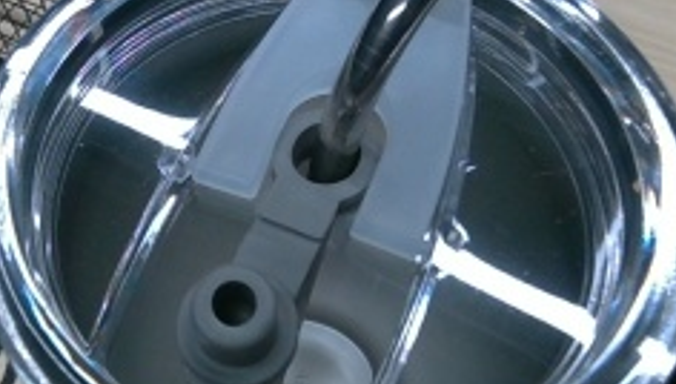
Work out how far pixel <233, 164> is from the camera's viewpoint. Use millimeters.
75 millimeters
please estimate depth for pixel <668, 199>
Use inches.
3.1 inches
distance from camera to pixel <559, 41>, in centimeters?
8.8 centimeters
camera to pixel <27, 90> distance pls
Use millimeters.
77 millimeters
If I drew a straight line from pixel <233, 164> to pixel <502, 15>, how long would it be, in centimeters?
4.5 centimeters
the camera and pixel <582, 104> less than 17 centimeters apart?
yes
